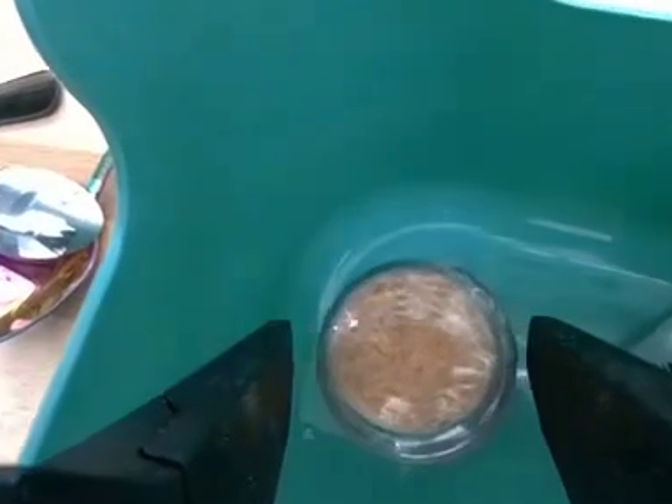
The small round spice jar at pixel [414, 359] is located 0.2 inches from the end effector's fingertips.
